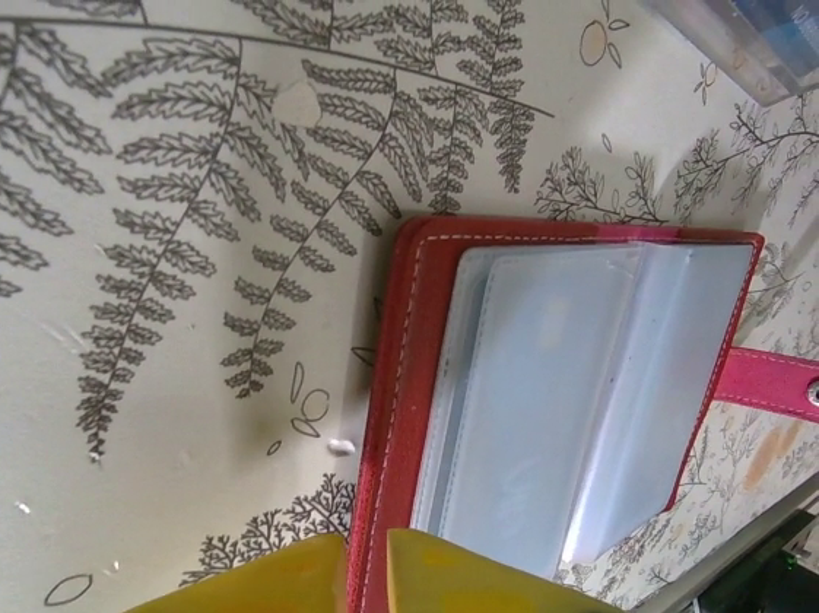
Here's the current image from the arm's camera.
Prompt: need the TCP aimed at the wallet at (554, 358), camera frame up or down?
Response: up

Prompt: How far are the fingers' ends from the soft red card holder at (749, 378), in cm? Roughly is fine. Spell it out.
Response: eighteen centimetres

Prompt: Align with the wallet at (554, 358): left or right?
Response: right

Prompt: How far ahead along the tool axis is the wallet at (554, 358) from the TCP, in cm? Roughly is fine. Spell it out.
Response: four centimetres

